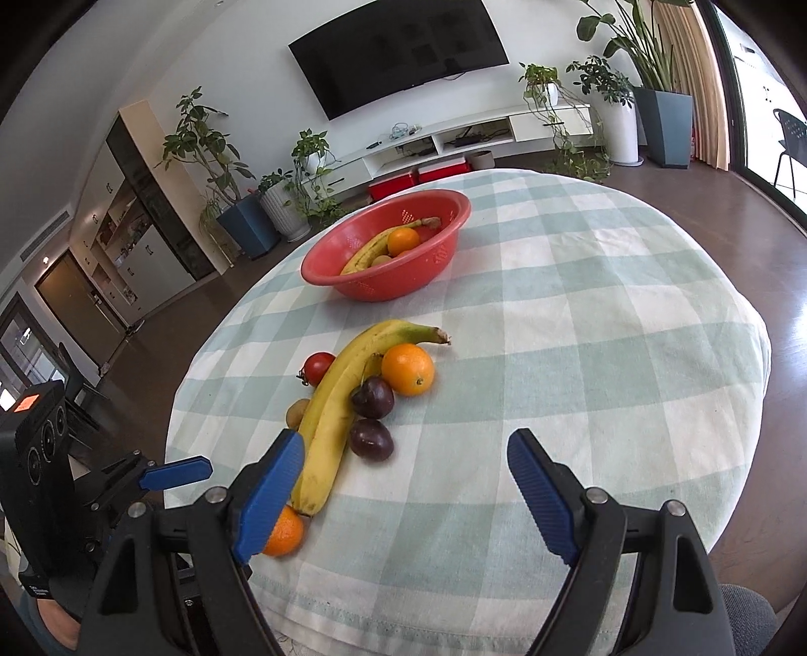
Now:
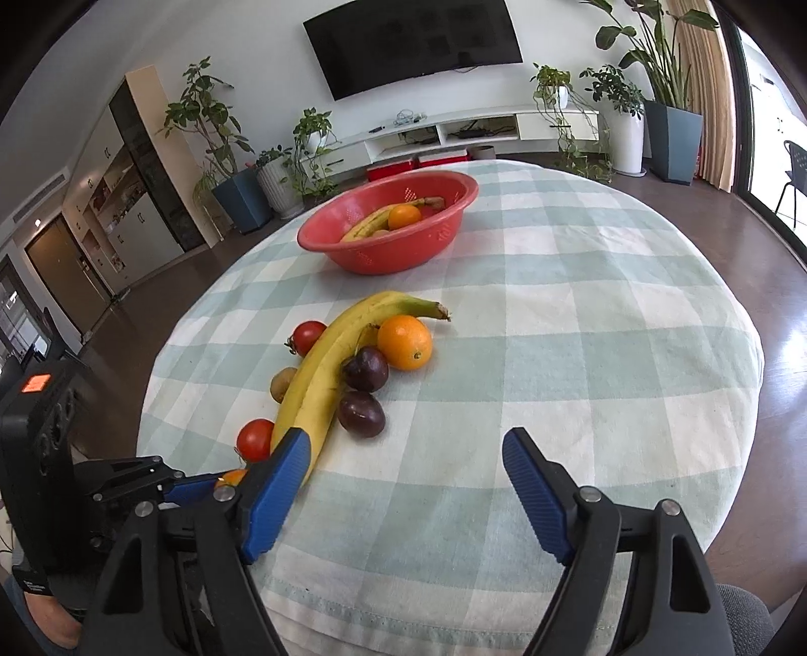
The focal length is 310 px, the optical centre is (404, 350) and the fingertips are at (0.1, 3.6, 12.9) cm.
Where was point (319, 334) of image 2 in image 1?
[328, 366]
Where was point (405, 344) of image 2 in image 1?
[408, 372]
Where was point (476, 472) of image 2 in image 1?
[479, 489]
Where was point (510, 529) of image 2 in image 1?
[511, 541]
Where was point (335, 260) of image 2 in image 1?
[339, 290]
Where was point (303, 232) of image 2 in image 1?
[306, 265]
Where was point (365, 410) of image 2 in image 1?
[373, 437]
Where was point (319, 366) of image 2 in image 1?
[329, 397]
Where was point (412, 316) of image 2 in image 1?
[413, 344]
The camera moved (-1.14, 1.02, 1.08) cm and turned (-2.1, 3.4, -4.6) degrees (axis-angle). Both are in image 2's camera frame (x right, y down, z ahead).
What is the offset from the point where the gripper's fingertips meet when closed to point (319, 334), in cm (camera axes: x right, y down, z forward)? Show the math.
Same point in image 1: (328, 366)
Lens distortion: small
With the camera's turn undone = (328, 366) rotated by (2.1, -3.4, 4.6) degrees = (308, 348)
Parallax in y = 348 − 334 = 14 px
Pixels from centre = 348 − 350 = -2 px
Depth = (focal length × move down − pixels from centre × move ahead) / parallax = (310 × 1.02 − (-2) × 1.08) / 14 = (316.2 − (-2.16)) / 14 = 318.36 / 14 = 22.7 cm
Right of the camera ≈ -6.4 cm
Down from the camera ≈ -1.2 cm
From the fingertips = (right, down, depth) − fingertips = (-6.4, -1.2, 22.7) − (0.1, 3.6, 12.9) = (-6.5, -4.8, 9.8) cm
Would closing now pinch that exact spot? no
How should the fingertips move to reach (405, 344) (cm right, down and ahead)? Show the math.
Same point in image 1: (408, 372)
Lens distortion: small
With the camera's turn undone = (408, 372) rotated by (2.1, -3.4, 4.6) degrees = (388, 360)
Parallax in x = 388 − 405 = -17 px
Pixels from centre = 388 − 404 = -16 px
Depth = (focal length × move right − pixels from centre × move ahead) / parallax = (310 × (-1.14) − (-16) × 1.08) / (-17) = (-353.4 − (-17.28)) / (-17) = -336.12 / (-17) = 19.8 cm
Right of the camera = (x − centre x) × depth / focal length = (405 − 404) × 19.8 / 310 = 0.1 cm
Down from the camera = (y − centre y) × depth / focal length = (344 − 350) × 19.8 / 310 = -0.4 cm
From the fingertips = (right, down, depth) − fingertips = (0.1, -0.4, 19.8) − (0.1, 3.6, 12.9) = (0.0, -4.0, 6.9) cm
Would closing now pinch that exact spot? no
